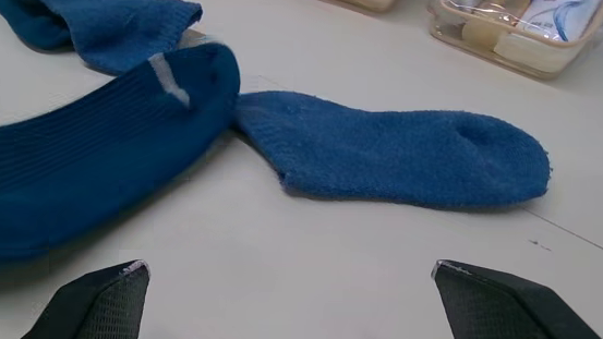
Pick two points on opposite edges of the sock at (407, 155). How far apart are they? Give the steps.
True size ≈ 15.6 cm
Endpoints: (249, 138), (549, 172)
Size in pixels = √((549 - 249)² + (172 - 138)²) = 302 px
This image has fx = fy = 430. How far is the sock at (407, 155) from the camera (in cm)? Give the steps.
Depth = focal length · true size / size in pixels = 430 · 15.6 / 302 = 22.2 cm
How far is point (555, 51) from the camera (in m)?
0.313
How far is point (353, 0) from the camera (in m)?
0.379
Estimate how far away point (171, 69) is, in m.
0.222
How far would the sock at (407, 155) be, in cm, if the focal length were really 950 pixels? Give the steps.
Depth = focal length · true size / size in pixels = 950 · 15.6 / 302 = 49.1 cm
